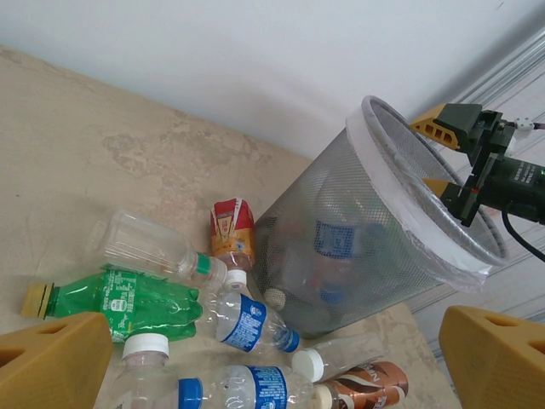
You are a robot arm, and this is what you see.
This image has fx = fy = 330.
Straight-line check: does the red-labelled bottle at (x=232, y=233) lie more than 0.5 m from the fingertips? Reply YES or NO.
NO.
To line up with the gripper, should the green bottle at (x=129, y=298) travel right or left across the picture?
right
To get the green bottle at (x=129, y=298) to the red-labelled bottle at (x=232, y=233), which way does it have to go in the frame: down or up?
up
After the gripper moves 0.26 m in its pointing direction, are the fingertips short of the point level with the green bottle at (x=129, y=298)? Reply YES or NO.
NO.
